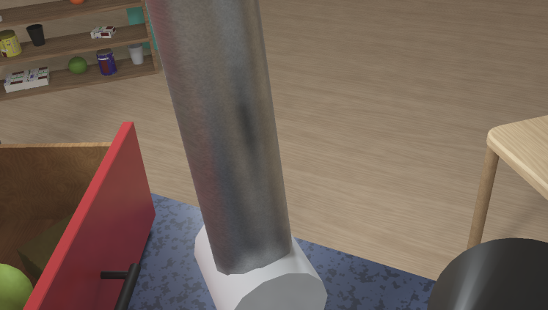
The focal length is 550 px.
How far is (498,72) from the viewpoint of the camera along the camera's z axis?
231.6 cm

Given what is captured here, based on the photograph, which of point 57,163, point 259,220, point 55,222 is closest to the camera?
point 259,220

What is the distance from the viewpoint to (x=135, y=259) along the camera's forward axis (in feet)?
2.001

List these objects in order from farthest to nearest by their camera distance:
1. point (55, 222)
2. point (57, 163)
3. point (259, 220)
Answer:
point (55, 222) > point (57, 163) > point (259, 220)

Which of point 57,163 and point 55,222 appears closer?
point 57,163

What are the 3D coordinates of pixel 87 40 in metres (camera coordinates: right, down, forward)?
(-0.834, -0.512, 2.419)

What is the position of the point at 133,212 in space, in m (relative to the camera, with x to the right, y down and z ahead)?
(-0.156, 0.065, 0.607)

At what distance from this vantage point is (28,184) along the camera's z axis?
658mm

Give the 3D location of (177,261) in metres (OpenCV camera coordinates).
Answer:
(-0.113, 0.125, 0.635)

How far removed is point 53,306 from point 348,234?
1227 mm

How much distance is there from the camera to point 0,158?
637 millimetres

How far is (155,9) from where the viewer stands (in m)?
0.287

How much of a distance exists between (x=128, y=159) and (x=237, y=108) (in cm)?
30.9

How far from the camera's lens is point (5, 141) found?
2.102 m

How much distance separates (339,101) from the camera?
86.64 inches

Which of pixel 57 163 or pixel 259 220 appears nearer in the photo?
pixel 259 220

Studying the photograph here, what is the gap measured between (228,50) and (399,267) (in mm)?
1277

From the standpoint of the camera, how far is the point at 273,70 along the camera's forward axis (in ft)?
8.069

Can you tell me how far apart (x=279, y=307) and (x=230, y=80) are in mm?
188

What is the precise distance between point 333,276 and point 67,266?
0.286 metres

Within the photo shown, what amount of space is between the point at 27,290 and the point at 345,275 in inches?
12.92

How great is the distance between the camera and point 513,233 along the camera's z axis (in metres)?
1.547
